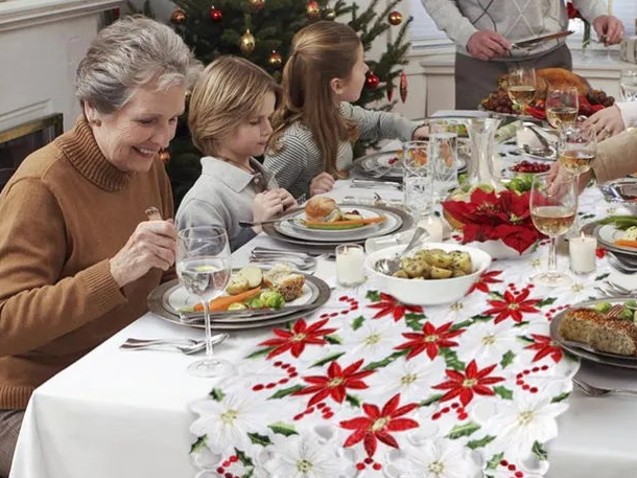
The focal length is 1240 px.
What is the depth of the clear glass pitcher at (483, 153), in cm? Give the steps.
Endpoints: (484, 117), (487, 188)
True span ≈ 16.4 cm
Span in pixels = √((487 − 484)² + (188 − 117)²) = 71 px
Distance from the camera = focal length × true span ÷ span in pixels = 1240 × 16.4 ÷ 71 = 286.4 cm
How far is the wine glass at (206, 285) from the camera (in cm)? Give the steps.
Endpoints: (203, 226), (203, 377)
True span ≈ 22.1 cm
Span in pixels = 377 − 226 = 151 px
Distance from the camera = focal length × true span ÷ span in pixels = 1240 × 22.1 ÷ 151 = 181.5 cm
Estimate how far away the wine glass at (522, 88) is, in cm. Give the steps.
Endpoints: (522, 66), (522, 116)
True span ≈ 14.1 cm
Span in pixels = 116 − 66 = 50 px
Distance from the camera = focal length × true span ÷ span in pixels = 1240 × 14.1 ÷ 50 = 349.7 cm
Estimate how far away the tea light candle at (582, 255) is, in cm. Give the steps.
Endpoints: (582, 234), (582, 275)
True span ≈ 7.4 cm
Span in pixels = 275 − 234 = 41 px
Distance from the camera = focal length × true span ÷ span in pixels = 1240 × 7.4 ÷ 41 = 223.8 cm
